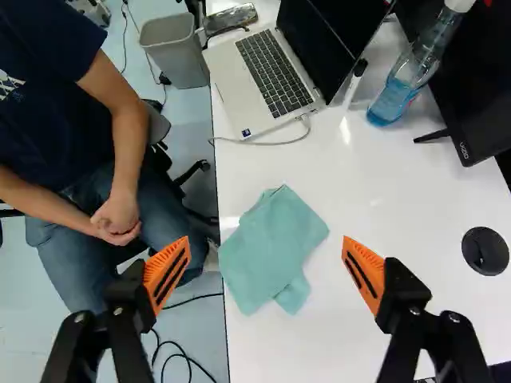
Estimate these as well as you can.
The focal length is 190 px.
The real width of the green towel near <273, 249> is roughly 16.2 cm.
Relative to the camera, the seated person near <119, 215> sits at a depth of 45.5 cm.
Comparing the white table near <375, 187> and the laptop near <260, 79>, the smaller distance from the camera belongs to the white table.
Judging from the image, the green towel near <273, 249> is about 23.0 cm long.
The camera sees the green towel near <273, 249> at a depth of 36.3 cm.
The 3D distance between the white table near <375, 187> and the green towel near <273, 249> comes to 24.9 cm.
